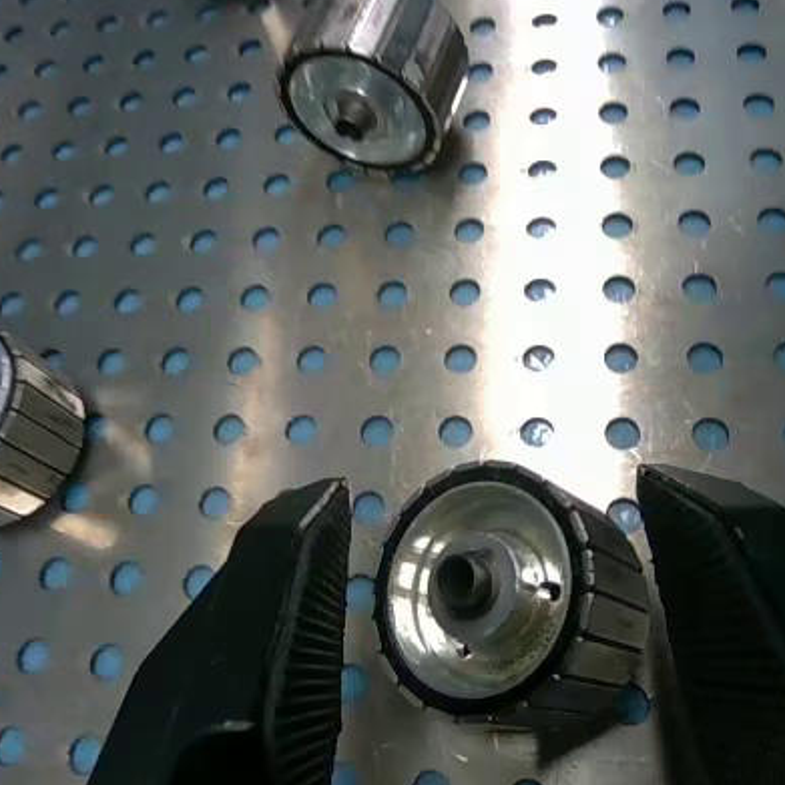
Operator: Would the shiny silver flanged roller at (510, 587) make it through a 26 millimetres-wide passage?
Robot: No
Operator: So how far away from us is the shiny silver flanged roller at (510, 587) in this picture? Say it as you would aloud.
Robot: One hundred three millimetres
